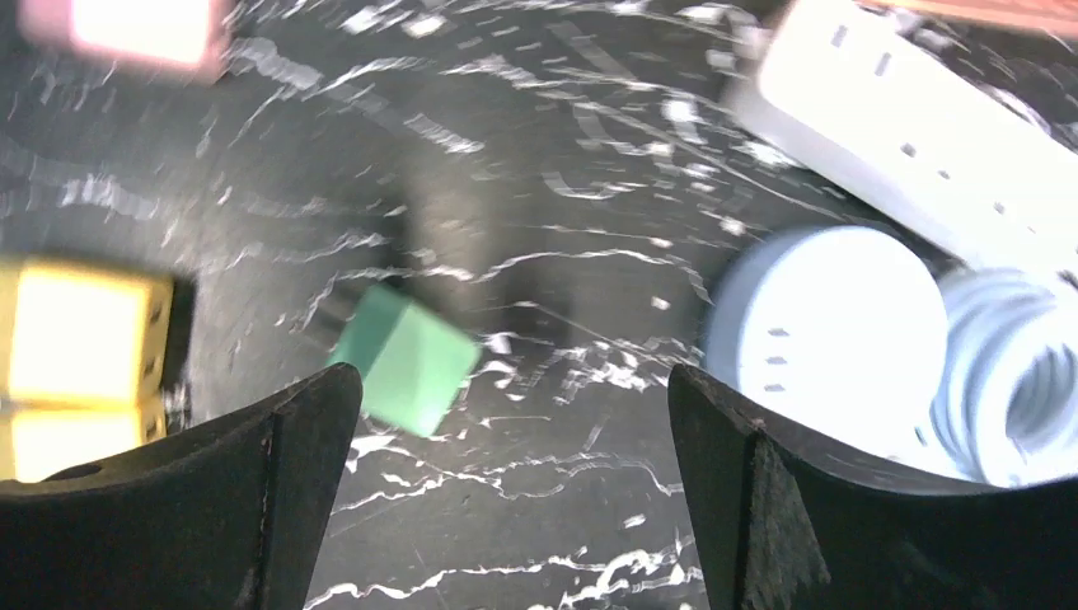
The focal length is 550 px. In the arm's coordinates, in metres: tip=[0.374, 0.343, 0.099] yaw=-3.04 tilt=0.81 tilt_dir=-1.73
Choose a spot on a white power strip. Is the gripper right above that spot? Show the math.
White power strip: at (851, 101)
Spot straight below the gripper: (475, 343)
Error right in the picture ~ 0.146 m
Error up in the picture ~ 0.093 m
Picture right, in the arm's axes = (cos(yaw), sin(yaw)) = (cos(-3.04), sin(-3.04)) = (-0.995, -0.101)
Picture up, in the arm's axes = (-sin(yaw), cos(yaw)) = (0.101, -0.995)
Move = error right * picture right + error up * picture up = 0.146 * (-0.995, -0.101) + 0.093 * (0.101, -0.995) = (-0.136, -0.107) m
New position = tip + move = (0.374, 0.343) + (-0.136, -0.107) = (0.238, 0.236) m
Distance to move = sqrt((-0.136)**2 + (-0.107)**2) = 0.173 m
Lined up (within 0.02 m)? 0.173 >= 0.02, so no
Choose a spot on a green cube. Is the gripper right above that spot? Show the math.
Green cube: at (413, 356)
Spot straight below the gripper: (475, 343)
Error right in the picture ~ -0.023 m
Error up in the picture ~ -0.003 m
Picture right, in the arm's axes = (cos(yaw), sin(yaw)) = (cos(-3.04), sin(-3.04)) = (-0.995, -0.101)
Picture up, in the arm's axes = (-sin(yaw), cos(yaw)) = (0.101, -0.995)
Move = error right * picture right + error up * picture up = -0.023 * (-0.995, -0.101) + (-0.003) * (0.101, -0.995) = (0.023, 0.005) m
New position = tip + move = (0.374, 0.343) + (0.023, 0.005) = (0.397, 0.348) m
Distance to move = sqrt(0.023**2 + 0.005**2) = 0.024 m
Lined up (within 0.02 m)? 0.024 >= 0.02, so no
